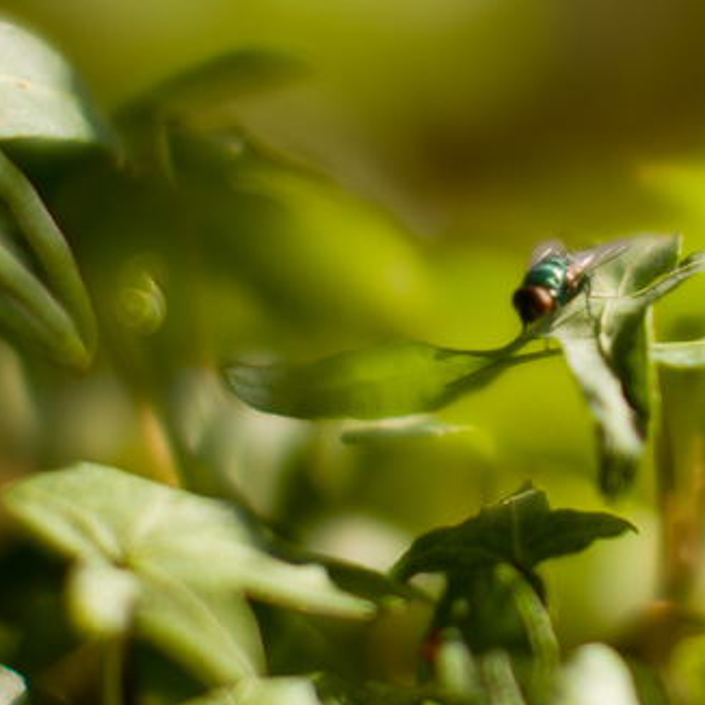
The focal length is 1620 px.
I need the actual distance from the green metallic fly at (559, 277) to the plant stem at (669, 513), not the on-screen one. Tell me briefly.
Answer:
Close to 2 cm.
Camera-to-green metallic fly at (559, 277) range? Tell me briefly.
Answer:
About 11 cm.
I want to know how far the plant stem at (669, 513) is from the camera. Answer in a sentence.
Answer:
That's 11 cm.
